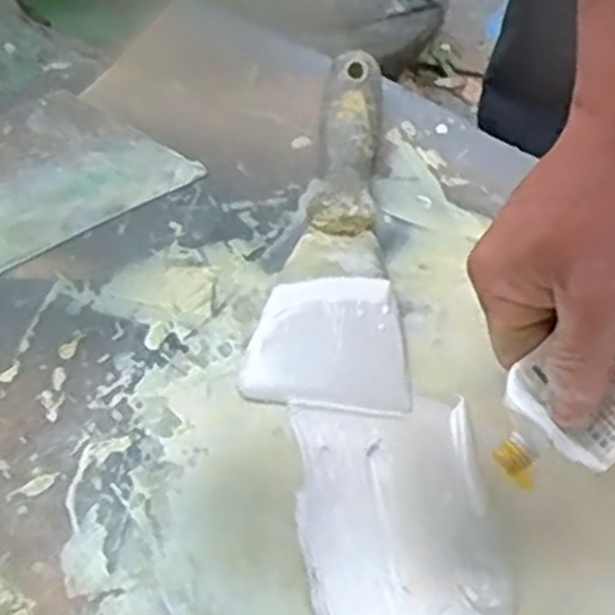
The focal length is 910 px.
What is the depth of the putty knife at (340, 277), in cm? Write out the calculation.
Edges: (338, 57), (376, 414)
Physical size across the view ~ 17.9 cm
Size in the image = sqrt((376 - 338)**2 + (414 - 57)**2) = 359 px
Distance from the camera = focal length * physical size / size in the image = 910 * 17.9 / 359 = 45.4 cm
